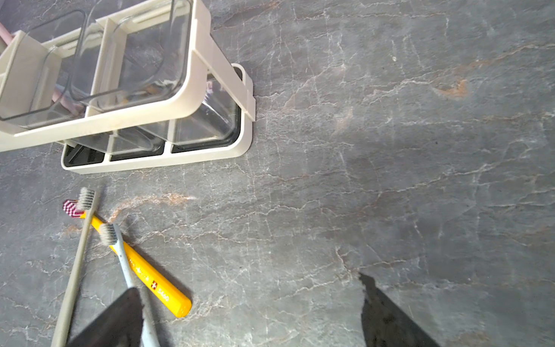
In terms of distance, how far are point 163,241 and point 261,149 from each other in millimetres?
121

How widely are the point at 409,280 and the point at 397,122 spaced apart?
10.2cm

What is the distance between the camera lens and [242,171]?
0.224 metres

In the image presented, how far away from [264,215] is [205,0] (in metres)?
0.251

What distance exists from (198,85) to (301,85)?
0.110m

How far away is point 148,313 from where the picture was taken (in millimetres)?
214

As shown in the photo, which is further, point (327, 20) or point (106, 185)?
point (106, 185)

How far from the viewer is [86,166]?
0.253 metres

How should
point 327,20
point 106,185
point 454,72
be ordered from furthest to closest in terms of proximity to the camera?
point 106,185 → point 327,20 → point 454,72

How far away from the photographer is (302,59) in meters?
0.234

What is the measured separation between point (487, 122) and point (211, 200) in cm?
21.0

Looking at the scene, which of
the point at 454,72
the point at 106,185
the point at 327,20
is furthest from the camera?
the point at 106,185

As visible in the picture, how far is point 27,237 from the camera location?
0.910ft

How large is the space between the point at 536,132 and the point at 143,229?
1.008ft

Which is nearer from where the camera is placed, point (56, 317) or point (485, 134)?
point (485, 134)

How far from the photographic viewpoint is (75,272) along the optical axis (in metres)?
0.236

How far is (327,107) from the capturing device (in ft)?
0.712

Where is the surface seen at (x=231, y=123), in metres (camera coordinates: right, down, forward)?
(-0.039, -0.039, 0.208)

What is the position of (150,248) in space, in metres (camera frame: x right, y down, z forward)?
(-0.120, 0.065, 0.230)

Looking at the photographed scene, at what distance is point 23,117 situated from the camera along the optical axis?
15.8cm

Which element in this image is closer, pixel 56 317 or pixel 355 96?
pixel 355 96

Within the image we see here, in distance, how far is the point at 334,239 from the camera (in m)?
0.192

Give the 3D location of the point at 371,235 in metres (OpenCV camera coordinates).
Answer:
(0.063, 0.039, 0.187)
